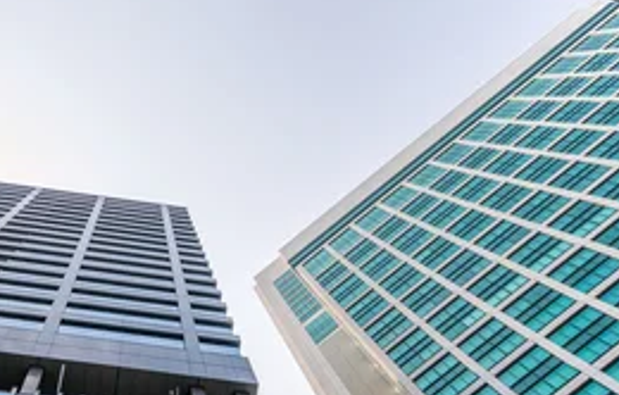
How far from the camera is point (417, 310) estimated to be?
190ft

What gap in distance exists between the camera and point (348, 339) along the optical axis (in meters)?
65.7

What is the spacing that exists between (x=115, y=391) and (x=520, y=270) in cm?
3468

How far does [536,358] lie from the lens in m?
46.3

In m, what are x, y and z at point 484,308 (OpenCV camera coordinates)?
(12.43, 8.29, 53.17)

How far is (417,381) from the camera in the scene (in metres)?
50.7

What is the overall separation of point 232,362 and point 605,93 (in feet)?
175

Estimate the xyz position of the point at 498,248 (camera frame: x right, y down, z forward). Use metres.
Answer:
(15.05, 4.12, 59.07)

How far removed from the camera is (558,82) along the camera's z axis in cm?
8216

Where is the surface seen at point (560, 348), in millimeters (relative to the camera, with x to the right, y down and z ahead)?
(15091, 9468, 45720)

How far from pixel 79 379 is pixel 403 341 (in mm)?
30931

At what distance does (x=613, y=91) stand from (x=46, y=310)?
60.6 metres

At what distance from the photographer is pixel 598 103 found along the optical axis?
232 ft

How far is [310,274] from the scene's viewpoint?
79.6 metres

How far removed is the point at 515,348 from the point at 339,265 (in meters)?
30.2

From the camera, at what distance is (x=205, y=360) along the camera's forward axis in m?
34.5

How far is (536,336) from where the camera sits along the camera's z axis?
47.7 meters

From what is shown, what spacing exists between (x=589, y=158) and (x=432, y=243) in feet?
50.6
